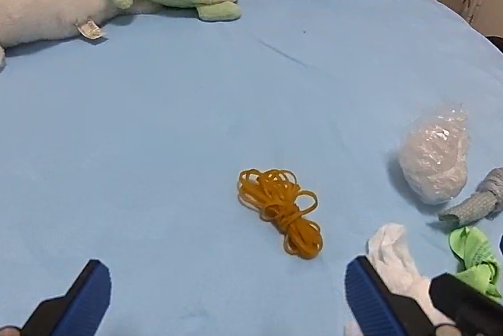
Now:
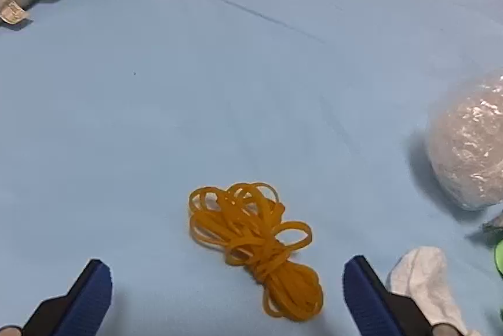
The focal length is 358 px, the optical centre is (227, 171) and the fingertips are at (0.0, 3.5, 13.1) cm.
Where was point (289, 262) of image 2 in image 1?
[302, 218]
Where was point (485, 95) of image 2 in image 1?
[439, 122]
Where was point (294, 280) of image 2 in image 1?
[305, 227]
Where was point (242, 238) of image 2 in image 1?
[273, 200]
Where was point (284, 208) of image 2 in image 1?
[299, 187]
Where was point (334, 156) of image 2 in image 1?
[334, 159]
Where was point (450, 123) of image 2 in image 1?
[414, 140]
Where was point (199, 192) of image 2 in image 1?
[245, 172]
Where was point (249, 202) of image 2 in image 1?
[277, 182]
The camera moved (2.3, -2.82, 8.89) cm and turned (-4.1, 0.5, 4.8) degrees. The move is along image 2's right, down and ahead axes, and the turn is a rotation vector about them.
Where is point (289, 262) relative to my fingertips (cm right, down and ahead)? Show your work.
Match in image 1: (302, 218)
Lens distortion: small
Without the rotation = (302, 218) rotated by (4.1, -0.5, -4.8) degrees = (301, 186)
Shift in y = 186 - 262 = -76 px
Pixels from centre = 186 - 171 = 15 px
Depth = (focal length * move down - pixels from centre * move ahead) / shift = (358 * (-2.82) - 15 * 8.89) / (-76) = (-1009.56 - 133.35) / (-76) = -1142.91 / (-76) = 15.0 cm
Right of the camera ≈ 2.7 cm
Down from the camera ≈ 4.0 cm
From the fingertips = (right, down, depth) - fingertips = (2.7, 4.0, 15.0) - (0.0, 3.5, 13.1) = (2.7, 0.5, 1.9) cm
Between the fingers? no
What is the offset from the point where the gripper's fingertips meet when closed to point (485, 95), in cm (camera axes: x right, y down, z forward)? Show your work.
Match in image 1: (439, 122)
Lens distortion: too large to triangulate
Estimated depth ≈ 14.6 cm
Right of the camera ≈ 13.3 cm
Down from the camera ≈ -3.9 cm
From the fingertips = (right, down, depth) - fingertips = (13.3, -3.9, 14.6) - (0.0, 3.5, 13.1) = (13.3, -7.4, 1.5) cm
Between the fingers? no
